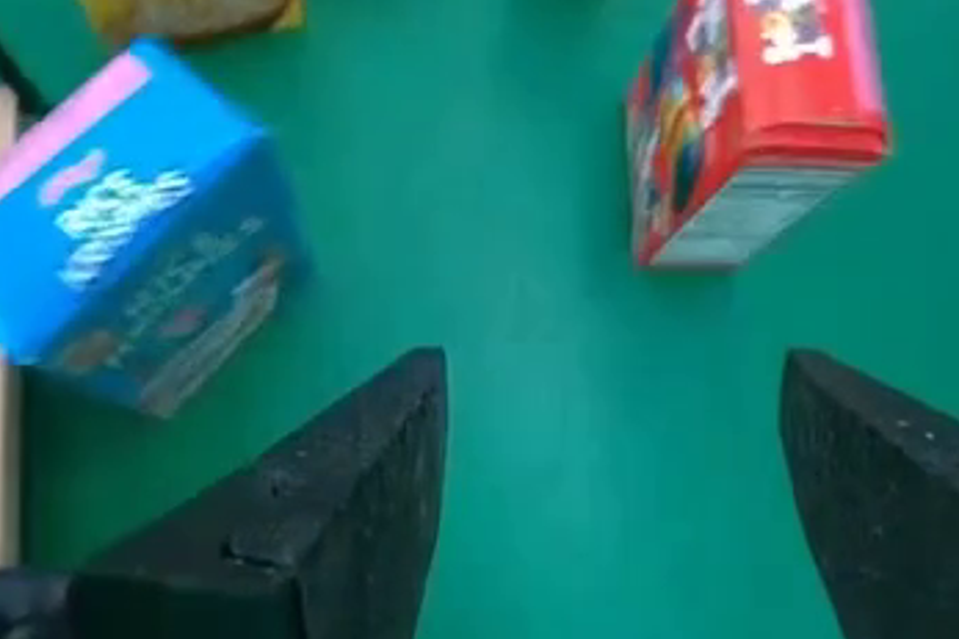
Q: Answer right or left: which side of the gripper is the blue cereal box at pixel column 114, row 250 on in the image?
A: Left
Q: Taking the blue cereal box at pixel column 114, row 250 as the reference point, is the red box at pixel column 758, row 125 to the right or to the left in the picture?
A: Right
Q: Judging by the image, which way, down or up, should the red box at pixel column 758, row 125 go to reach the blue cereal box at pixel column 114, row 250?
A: Down
